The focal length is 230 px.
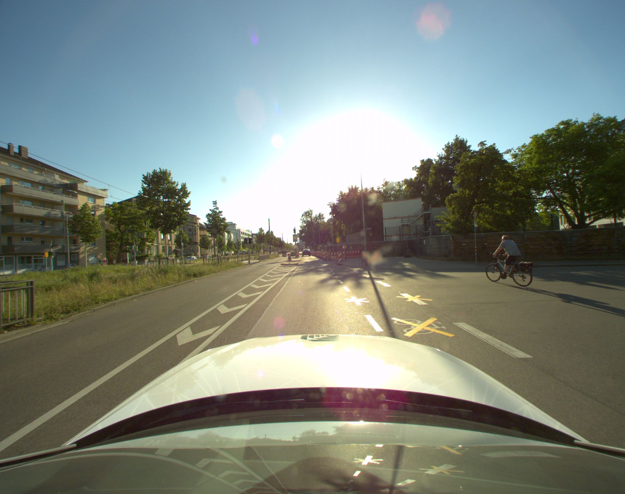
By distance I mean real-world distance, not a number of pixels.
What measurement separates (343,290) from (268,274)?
7.75 meters

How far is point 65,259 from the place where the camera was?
4086 centimetres

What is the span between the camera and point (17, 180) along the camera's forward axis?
113 ft

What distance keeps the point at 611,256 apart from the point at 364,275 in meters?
17.4

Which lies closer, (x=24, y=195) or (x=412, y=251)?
(x=412, y=251)

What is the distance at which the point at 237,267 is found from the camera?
21.9m

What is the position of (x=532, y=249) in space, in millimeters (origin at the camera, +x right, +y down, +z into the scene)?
(15986, 310, 17314)

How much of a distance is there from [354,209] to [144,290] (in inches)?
1826

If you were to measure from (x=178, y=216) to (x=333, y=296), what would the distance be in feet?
37.7

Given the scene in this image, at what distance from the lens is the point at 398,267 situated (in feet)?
56.5

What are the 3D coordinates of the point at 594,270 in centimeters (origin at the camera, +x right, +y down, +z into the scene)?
(1357, 120, 1145)

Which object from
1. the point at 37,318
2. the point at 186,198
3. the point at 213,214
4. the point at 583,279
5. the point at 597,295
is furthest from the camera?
the point at 213,214

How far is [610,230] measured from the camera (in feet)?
51.5

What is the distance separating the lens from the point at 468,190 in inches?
697

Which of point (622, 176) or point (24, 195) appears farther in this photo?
point (24, 195)

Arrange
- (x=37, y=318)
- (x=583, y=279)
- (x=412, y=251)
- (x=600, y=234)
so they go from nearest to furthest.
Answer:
1. (x=37, y=318)
2. (x=583, y=279)
3. (x=600, y=234)
4. (x=412, y=251)

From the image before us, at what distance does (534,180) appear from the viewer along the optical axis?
33.8m

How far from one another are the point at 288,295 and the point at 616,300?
8721mm

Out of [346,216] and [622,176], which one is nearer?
[622,176]

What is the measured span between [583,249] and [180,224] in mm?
26850

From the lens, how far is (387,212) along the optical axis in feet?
127

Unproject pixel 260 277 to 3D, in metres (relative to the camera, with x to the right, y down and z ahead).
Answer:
(-3.28, 1.82, 13.59)

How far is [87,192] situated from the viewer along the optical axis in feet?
143
